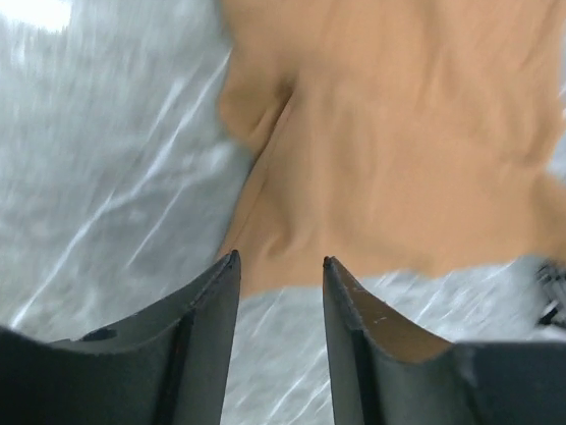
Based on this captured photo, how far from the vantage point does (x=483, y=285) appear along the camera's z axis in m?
0.413

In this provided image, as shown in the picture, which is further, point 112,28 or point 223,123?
point 223,123

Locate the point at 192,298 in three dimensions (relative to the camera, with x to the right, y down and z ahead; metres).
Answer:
(-0.022, 0.021, 0.100)

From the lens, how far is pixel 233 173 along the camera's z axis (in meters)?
0.239

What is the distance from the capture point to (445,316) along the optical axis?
39.5cm

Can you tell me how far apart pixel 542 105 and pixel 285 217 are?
0.950 feet

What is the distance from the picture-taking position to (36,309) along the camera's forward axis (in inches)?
8.16

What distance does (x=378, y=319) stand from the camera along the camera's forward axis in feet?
0.284

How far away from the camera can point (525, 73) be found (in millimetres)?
346

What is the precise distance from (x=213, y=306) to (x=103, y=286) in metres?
0.144

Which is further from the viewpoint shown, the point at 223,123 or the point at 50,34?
the point at 223,123

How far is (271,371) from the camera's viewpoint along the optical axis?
0.300 m

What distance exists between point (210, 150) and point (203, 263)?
0.228 feet

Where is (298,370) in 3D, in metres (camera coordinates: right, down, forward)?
(0.013, 0.125, 0.314)

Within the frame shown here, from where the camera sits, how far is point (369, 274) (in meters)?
0.322

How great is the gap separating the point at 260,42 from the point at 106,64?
82 mm

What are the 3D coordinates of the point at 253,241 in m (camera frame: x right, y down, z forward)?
(-0.019, 0.018, 0.258)

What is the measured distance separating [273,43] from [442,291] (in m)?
0.280

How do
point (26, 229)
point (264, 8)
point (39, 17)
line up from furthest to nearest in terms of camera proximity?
point (264, 8)
point (26, 229)
point (39, 17)

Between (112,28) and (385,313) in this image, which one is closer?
(385,313)

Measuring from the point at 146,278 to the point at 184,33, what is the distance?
13.5 centimetres

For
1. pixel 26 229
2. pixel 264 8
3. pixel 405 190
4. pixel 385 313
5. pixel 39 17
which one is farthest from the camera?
pixel 405 190

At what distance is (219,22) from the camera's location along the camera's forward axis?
210mm
